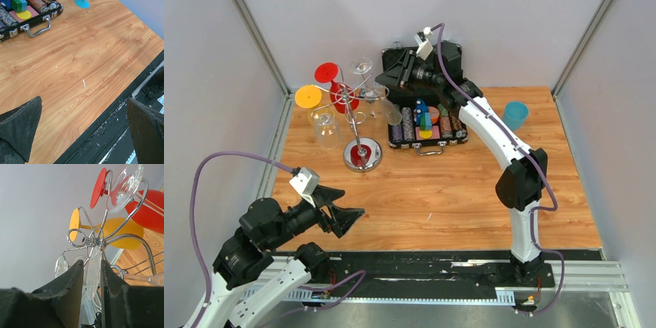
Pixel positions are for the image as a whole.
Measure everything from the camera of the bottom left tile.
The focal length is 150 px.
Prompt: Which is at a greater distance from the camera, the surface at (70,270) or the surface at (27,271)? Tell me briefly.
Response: The surface at (27,271) is further away.

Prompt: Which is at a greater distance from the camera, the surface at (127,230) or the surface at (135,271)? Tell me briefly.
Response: The surface at (135,271) is further away.

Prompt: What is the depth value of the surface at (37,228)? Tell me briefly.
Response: 63.7 cm or so.

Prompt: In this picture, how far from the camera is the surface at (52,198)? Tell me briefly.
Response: It's about 58.5 cm away.

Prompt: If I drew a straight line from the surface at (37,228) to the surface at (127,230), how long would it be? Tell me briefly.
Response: ~42.4 cm

